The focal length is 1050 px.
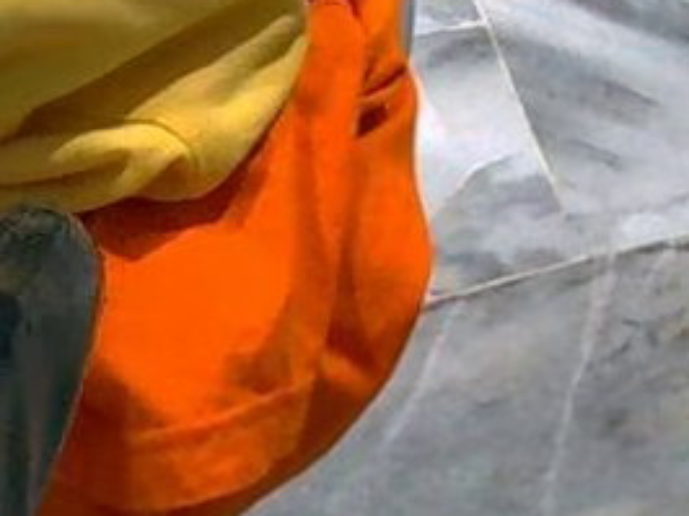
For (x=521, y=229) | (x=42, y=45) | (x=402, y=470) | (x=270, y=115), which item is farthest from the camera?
(x=521, y=229)

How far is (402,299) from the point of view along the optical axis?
313mm

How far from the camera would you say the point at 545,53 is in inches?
45.39

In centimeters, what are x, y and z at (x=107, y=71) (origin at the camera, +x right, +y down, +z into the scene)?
(-5.6, -4.4, 25.0)

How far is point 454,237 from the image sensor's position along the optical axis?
1.018 meters

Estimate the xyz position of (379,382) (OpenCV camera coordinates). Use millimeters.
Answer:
(11, 39, 322)

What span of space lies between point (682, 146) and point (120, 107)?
991 millimetres

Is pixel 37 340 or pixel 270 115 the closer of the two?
pixel 37 340

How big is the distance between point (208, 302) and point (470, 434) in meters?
0.689

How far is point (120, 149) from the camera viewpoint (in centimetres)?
25.3

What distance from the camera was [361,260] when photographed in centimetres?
30.8

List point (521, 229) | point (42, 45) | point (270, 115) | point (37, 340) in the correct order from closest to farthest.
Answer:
point (37, 340)
point (42, 45)
point (270, 115)
point (521, 229)

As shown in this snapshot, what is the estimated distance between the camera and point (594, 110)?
1.137m

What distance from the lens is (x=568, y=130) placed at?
1116mm

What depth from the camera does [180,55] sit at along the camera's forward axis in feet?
0.854

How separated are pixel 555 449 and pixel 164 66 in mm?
752

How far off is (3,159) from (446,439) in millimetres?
710

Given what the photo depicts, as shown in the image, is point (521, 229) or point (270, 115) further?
point (521, 229)

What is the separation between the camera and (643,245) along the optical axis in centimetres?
107.7

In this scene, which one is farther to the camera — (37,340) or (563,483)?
(563,483)

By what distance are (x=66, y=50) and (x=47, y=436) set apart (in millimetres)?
173

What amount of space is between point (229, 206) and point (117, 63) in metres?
0.049

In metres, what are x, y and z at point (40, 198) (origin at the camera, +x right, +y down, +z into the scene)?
(-0.075, -0.014, 0.258)
